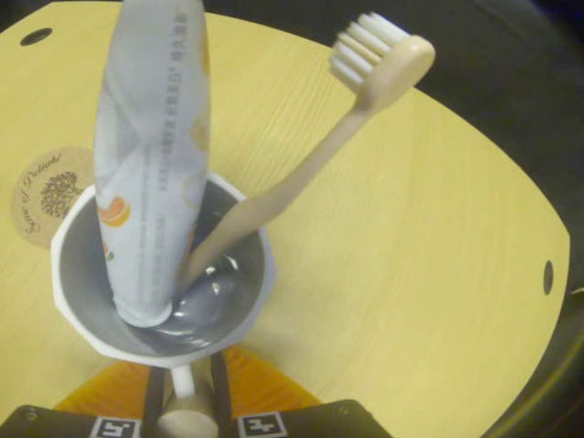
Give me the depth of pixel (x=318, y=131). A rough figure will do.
Along the camera's viewing axis, pixel (x=318, y=131) is 264 millimetres out.
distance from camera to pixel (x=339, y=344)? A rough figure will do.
The camera is separated from pixel (x=339, y=344) by 188 millimetres.
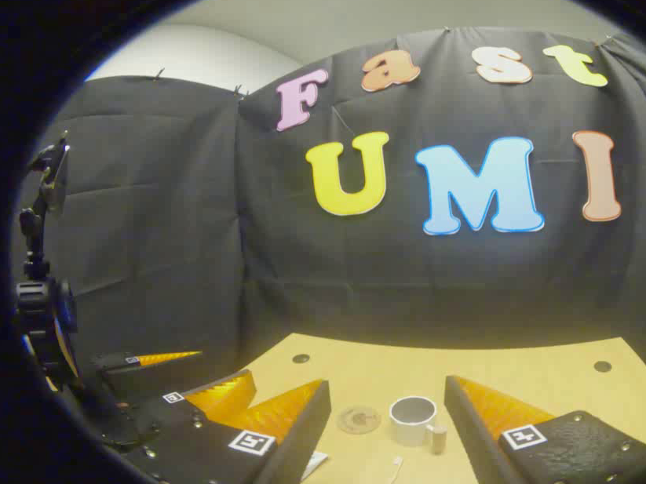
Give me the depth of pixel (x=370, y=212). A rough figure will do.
Along the camera's viewing axis, pixel (x=370, y=212) is 729 millimetres out.
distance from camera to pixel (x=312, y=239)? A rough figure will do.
The camera is separated from pixel (x=312, y=239) by 870 millimetres.
